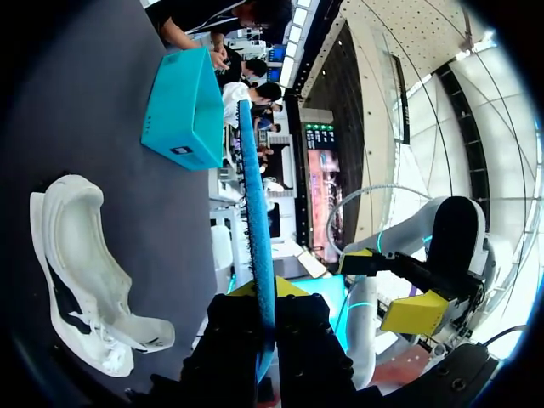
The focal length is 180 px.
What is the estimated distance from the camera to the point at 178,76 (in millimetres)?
319

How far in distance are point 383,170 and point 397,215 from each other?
5.069 ft

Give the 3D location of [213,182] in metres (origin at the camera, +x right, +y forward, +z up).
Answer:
(-0.805, 2.457, 0.367)

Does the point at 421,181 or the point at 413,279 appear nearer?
the point at 413,279

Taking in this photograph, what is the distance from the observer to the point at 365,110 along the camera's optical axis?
187.54 inches

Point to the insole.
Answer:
(255, 212)

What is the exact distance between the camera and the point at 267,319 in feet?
0.227

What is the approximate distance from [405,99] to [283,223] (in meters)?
6.970

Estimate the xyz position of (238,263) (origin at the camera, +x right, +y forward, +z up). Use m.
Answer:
(-0.365, 1.970, -0.638)

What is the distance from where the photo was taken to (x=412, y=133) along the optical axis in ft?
13.930

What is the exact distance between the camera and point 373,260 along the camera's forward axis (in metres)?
0.160

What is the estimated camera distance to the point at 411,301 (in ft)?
0.218

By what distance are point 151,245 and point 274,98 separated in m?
1.472

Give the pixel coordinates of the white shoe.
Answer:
(76, 272)

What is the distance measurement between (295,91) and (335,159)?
13.029ft

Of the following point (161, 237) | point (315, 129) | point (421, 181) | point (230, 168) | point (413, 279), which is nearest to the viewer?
point (413, 279)

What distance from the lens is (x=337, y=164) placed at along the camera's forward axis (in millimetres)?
7091

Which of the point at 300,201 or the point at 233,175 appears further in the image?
the point at 300,201

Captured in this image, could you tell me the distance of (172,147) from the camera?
39.1 centimetres
